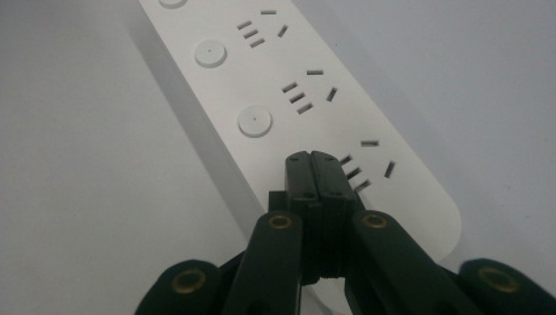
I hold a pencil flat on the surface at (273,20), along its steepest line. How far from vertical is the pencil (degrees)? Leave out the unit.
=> 89
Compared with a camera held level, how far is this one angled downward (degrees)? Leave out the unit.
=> 71
